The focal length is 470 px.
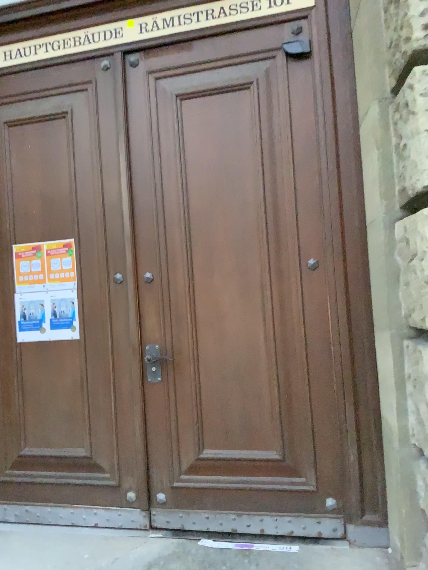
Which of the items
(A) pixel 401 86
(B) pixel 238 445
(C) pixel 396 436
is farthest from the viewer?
(B) pixel 238 445

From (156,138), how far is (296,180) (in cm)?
86

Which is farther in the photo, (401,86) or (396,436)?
(396,436)

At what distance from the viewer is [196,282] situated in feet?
8.82

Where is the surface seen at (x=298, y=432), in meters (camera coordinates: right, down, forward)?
(0.46, 0.83, 2.55)

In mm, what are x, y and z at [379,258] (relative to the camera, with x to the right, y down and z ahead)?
(734, -91, 2094)

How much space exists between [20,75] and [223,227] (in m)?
1.63

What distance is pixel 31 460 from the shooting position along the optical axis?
2.91 m

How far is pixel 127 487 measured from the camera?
2768 mm

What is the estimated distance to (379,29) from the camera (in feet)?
6.73

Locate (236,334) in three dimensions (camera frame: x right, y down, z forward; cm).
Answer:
(13, 31, 263)

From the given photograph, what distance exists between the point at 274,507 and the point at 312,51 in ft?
8.10

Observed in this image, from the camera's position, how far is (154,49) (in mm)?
2773

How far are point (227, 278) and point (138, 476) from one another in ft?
4.15

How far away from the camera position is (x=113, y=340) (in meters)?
2.80

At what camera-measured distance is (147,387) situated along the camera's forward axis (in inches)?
108

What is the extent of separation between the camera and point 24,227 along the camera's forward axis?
9.69 feet

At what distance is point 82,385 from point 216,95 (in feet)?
6.11

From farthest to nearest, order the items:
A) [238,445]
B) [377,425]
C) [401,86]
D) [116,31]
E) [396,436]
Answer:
1. [116,31]
2. [238,445]
3. [377,425]
4. [396,436]
5. [401,86]

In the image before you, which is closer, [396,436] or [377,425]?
[396,436]

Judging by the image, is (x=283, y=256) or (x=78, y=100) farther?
(x=78, y=100)

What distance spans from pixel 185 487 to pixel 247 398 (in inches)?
24.9

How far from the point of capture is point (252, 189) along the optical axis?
262 centimetres
